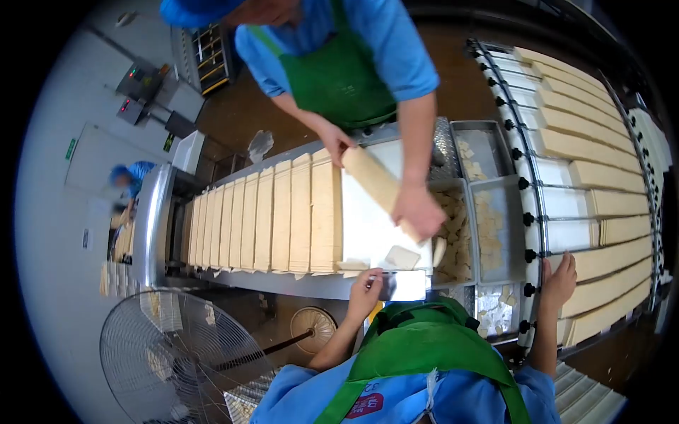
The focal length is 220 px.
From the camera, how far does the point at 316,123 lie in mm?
585

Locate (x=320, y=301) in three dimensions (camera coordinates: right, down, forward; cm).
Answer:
(-20.8, 64.1, 163.8)

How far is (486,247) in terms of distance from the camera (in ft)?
4.02

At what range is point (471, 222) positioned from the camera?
1167mm

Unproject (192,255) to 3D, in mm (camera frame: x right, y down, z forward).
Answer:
(-853, 190, 970)

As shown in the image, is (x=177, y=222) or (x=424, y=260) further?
(x=177, y=222)

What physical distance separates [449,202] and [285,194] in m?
0.97

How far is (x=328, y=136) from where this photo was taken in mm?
596

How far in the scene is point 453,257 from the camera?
1.20 meters

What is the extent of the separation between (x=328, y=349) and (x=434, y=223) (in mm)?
355

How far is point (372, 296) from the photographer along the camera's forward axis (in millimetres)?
442

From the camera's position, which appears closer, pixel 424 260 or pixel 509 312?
pixel 424 260

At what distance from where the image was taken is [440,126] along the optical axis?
1.43 m

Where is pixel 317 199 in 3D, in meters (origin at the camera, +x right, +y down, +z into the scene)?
(-0.089, -0.066, 0.659)

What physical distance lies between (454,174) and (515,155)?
95.6 centimetres

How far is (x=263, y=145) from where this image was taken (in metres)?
2.25

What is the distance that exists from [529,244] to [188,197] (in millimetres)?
1780

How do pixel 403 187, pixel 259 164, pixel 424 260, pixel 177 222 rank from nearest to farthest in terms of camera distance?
pixel 403 187 → pixel 424 260 → pixel 259 164 → pixel 177 222

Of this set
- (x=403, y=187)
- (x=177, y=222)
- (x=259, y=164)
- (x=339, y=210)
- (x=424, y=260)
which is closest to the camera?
(x=403, y=187)

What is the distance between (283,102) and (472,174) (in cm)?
132.3

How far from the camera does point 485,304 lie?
1184 mm

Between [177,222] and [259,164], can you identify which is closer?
[259,164]

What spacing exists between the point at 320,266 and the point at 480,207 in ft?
4.01
